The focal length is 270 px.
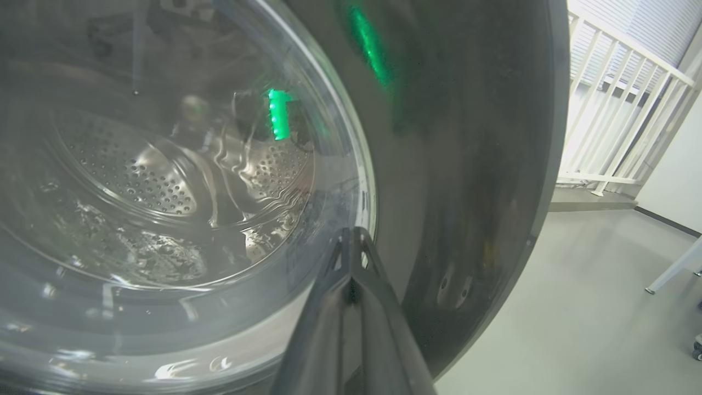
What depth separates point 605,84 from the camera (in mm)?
1364

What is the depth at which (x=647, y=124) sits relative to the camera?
5.375ft

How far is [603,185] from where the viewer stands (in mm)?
1729

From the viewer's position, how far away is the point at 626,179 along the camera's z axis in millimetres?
1796

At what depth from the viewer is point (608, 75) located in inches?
52.72

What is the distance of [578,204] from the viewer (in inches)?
61.39

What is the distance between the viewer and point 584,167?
1.633 m

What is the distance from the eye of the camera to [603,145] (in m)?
1.602
